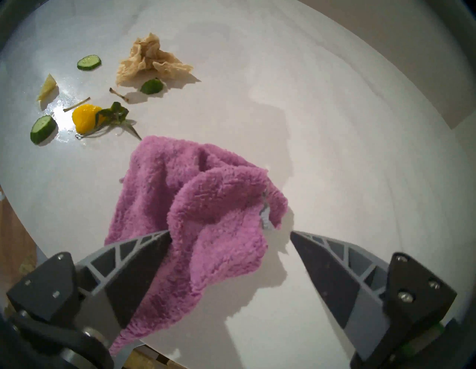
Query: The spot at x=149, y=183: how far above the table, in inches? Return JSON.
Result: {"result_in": 1.1}
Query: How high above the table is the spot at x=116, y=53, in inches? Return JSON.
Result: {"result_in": 0.0}
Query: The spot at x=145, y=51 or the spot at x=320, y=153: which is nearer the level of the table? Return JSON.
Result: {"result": "spot at x=320, y=153"}
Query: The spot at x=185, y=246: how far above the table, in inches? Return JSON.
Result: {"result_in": 1.4}
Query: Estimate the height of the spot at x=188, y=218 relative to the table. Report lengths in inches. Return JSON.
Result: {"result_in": 1.6}
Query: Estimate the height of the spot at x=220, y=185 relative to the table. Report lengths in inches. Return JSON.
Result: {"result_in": 2.1}
